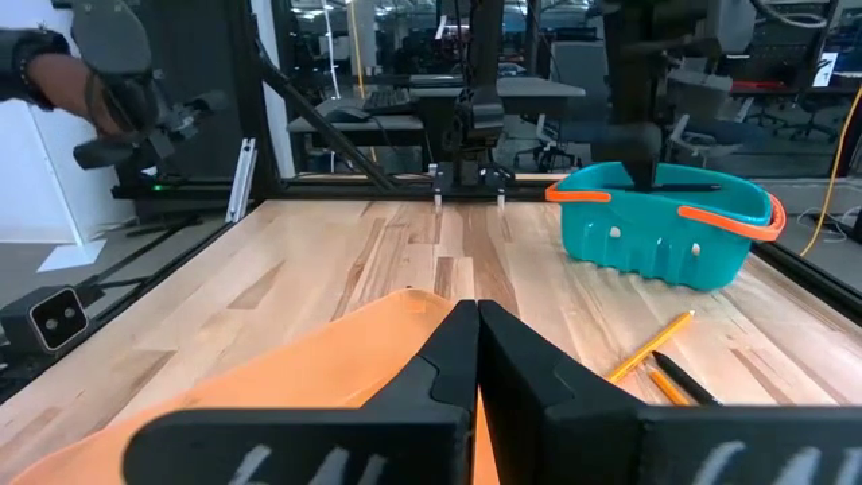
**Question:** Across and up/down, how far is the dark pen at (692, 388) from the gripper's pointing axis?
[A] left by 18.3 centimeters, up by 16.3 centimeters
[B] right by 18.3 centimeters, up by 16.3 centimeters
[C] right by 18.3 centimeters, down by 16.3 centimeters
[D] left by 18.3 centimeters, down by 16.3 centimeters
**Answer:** [C]

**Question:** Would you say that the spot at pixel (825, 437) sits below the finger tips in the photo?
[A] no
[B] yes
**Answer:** [B]

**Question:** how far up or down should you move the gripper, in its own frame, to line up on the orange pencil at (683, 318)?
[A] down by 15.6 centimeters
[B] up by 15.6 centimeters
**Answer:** [A]

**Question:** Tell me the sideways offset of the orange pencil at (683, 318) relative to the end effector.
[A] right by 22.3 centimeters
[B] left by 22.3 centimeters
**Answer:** [A]

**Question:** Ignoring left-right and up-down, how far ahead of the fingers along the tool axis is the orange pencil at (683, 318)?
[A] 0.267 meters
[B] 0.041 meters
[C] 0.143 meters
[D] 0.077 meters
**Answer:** [A]

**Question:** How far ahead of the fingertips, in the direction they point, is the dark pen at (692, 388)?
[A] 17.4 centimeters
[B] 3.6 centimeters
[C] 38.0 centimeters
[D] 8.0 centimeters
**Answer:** [A]

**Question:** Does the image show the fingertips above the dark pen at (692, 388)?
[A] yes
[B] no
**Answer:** [A]

